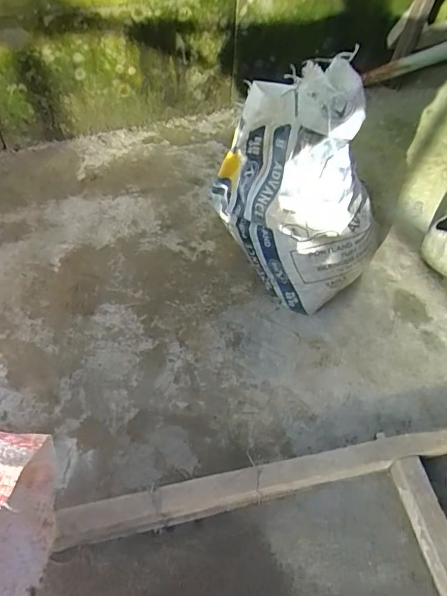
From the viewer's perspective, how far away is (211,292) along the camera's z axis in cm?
104.7

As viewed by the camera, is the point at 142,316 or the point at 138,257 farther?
the point at 138,257

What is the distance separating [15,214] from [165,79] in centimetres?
60.8

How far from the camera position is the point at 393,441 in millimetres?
796

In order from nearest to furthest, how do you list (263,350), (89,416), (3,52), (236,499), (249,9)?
1. (236,499)
2. (89,416)
3. (263,350)
4. (3,52)
5. (249,9)

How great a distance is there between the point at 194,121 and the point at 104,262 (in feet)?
2.121

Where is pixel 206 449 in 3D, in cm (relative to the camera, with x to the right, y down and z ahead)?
(-3.2, 28.5, 82.2)

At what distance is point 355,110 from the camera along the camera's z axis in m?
0.669

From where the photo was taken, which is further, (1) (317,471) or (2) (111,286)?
(2) (111,286)

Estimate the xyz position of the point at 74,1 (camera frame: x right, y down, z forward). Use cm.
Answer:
(-36.5, -72.7, 107.1)

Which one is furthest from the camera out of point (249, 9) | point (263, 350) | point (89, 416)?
point (249, 9)

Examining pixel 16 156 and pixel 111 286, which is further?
pixel 16 156

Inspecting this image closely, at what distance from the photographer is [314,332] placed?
991 millimetres

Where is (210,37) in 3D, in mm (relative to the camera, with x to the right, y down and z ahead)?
(-36, -745, 1250)

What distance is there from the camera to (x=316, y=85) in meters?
0.706

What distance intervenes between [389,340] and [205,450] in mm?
491

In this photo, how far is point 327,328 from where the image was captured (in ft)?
3.283

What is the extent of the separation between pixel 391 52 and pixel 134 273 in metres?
1.423

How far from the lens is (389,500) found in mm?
777

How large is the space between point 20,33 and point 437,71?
64.22 inches

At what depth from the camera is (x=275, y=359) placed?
3.098 ft

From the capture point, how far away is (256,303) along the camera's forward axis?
41.03 inches

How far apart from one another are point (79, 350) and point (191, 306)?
265 millimetres
